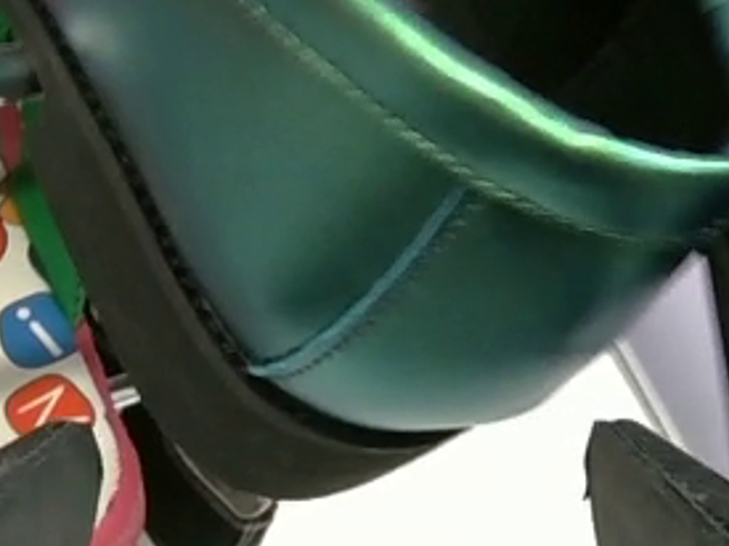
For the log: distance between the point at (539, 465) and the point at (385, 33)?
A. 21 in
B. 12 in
A
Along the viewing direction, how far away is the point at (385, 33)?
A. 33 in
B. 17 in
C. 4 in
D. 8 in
C
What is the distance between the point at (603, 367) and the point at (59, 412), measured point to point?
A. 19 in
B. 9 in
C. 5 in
A
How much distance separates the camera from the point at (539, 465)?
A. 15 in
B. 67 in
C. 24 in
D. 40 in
C
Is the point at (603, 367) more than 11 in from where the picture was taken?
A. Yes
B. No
A
